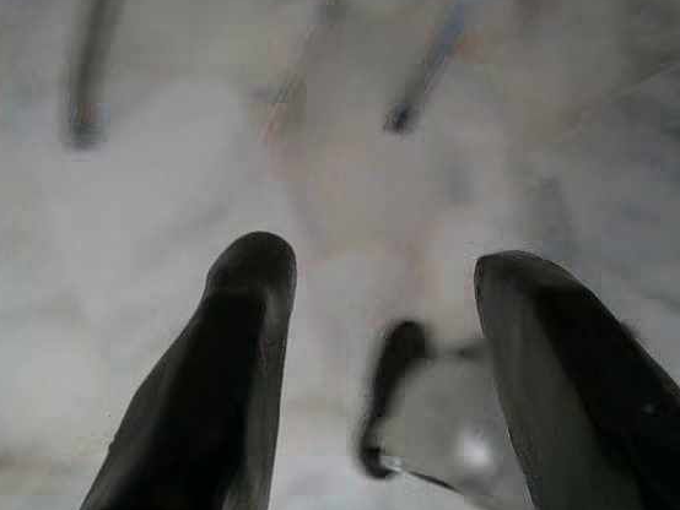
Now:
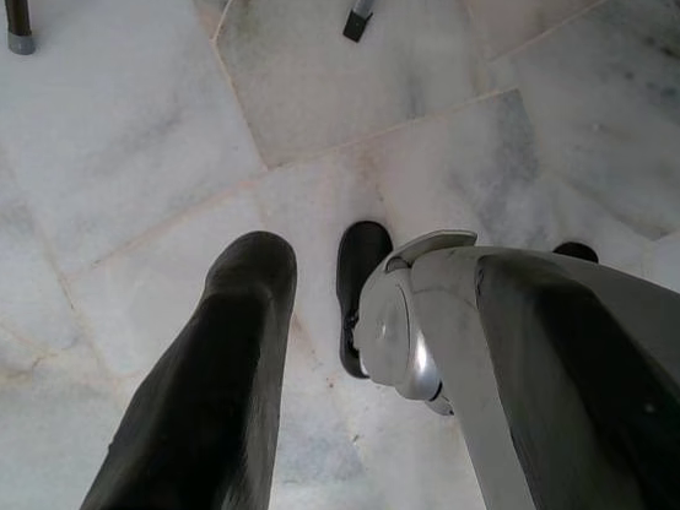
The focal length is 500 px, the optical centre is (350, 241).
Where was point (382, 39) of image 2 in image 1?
[424, 132]
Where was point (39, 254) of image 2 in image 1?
[86, 343]
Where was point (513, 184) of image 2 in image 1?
hidden
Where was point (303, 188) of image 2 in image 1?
[350, 274]
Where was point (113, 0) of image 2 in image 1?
[169, 97]
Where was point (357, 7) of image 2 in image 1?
[400, 103]
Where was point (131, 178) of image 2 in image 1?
[181, 266]
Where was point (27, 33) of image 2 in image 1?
[90, 126]
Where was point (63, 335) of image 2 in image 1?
[106, 426]
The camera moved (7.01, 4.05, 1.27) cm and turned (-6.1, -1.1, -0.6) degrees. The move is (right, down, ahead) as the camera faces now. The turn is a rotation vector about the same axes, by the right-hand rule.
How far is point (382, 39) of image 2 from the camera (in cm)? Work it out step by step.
Match in image 1: (424, 132)
Lens distortion: small
Without the rotation = (424, 132) rotated by (6.1, 1.1, 0.6) degrees = (438, 75)
Parallax in x = 438 − 382 = 56 px
Pixels from centre = 438 − 350 = 88 px
Depth = (focal length × move right − pixels from centre × move ahead) ÷ parallax = (500 × 7.01 − 88 × 1.27) ÷ 56 = (3505 − 111.76) ÷ 56 = 3393.24 ÷ 56 = 60.6 cm
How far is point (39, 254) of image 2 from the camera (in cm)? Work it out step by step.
Match in image 1: (86, 343)
Lens distortion: small
Without the rotation = (86, 343) rotated by (6.1, 1.1, 0.6) degrees = (101, 285)
Parallax in x = 101 − 39 = 62 px
Pixels from centre = 101 − 350 = -249 px
Depth = (focal length × move right − pixels from centre × move ahead) ÷ parallax = (500 × 7.01 − (-249) × 1.27) ÷ 62 = (3505 − (-316.23)) ÷ 62 = 3821.23 ÷ 62 = 61.6 cm
